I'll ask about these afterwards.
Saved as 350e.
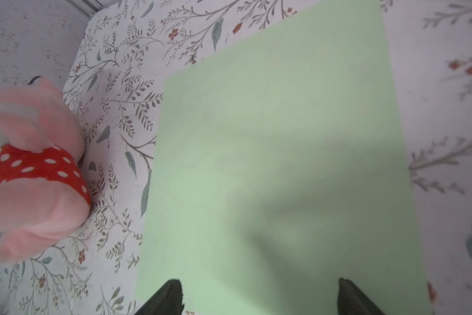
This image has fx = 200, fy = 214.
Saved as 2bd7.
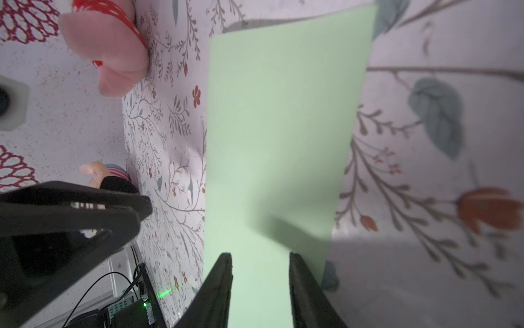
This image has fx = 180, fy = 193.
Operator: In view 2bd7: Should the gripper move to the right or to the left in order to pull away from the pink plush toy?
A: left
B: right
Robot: B
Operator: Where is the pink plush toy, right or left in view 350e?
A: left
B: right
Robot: A
